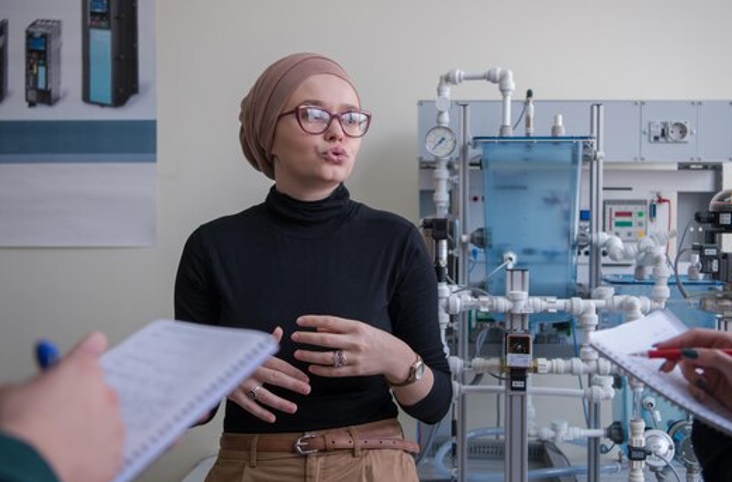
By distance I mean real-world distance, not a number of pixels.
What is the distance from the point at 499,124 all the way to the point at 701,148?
2.42 ft

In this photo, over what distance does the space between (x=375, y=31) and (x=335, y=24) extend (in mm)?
160

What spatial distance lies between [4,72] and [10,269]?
0.81 m

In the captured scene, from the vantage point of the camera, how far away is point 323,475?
3.27 feet

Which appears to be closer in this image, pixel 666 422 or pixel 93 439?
pixel 93 439

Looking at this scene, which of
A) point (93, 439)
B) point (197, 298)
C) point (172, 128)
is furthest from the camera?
point (172, 128)

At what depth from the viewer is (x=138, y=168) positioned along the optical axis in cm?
263

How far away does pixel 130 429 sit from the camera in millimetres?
475

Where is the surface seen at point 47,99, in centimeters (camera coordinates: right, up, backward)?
(-131, 58, -266)

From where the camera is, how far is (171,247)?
8.69 ft

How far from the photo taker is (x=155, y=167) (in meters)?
2.63

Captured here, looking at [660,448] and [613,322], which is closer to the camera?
[660,448]

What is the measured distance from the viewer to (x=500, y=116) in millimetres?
2292

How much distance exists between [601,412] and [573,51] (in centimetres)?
141

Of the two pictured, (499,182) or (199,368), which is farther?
(499,182)

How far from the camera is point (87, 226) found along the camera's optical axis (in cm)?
266

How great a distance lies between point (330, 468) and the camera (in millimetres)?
1006

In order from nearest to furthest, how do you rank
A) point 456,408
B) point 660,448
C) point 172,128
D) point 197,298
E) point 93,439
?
point 93,439 → point 197,298 → point 660,448 → point 456,408 → point 172,128

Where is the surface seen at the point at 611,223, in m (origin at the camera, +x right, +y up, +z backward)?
(0.95, 0.07, -2.45)

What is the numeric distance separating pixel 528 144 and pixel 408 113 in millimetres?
707

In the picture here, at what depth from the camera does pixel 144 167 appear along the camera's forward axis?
263 cm

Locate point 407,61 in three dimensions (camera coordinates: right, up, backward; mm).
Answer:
(165, 712, -2535)

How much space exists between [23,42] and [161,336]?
2.55 metres
